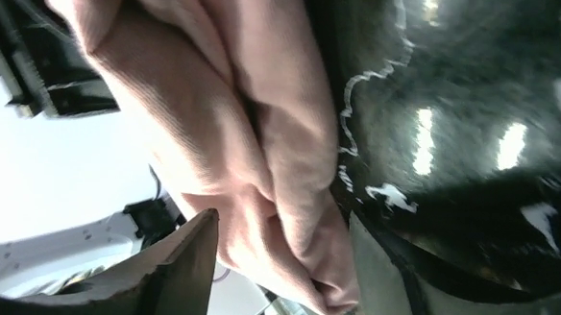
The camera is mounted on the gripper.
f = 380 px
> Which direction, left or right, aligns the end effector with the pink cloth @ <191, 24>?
left
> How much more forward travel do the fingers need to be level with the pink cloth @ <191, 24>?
0.5 centimetres
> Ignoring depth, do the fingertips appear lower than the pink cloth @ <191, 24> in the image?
yes
